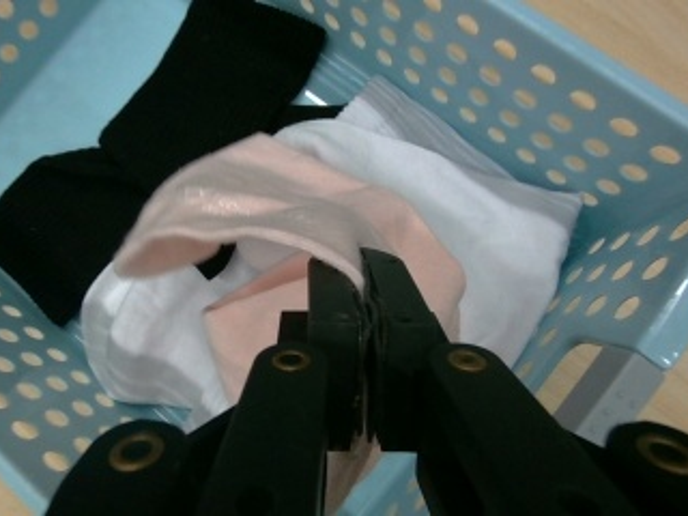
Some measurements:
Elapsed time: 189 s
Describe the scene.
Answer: A black two-fingered gripper is pinching a light pink piece of fabric over a light blue plastic basket with round holes. White and black fabric items also lie in the basket. The basket rests on a light wood-coloured surface.
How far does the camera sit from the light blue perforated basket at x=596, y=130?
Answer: 16.3 cm
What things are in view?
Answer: Gripper, basket, and pink, white and black fabric items
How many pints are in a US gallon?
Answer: 8 pints
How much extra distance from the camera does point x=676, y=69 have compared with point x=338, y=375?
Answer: 14.9 cm
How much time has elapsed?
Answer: 189 s
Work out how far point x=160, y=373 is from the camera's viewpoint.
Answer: 20.7 cm
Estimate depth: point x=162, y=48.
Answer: 23.7 cm
